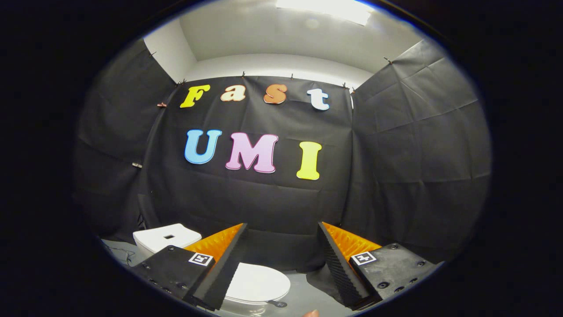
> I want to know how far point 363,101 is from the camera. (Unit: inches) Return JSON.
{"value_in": 39.8}
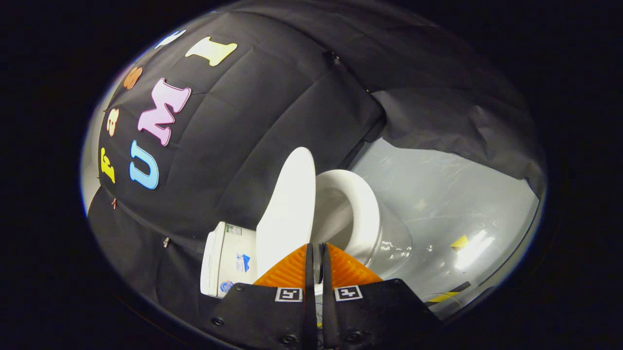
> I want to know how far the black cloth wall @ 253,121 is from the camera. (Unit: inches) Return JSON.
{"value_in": 27.7}
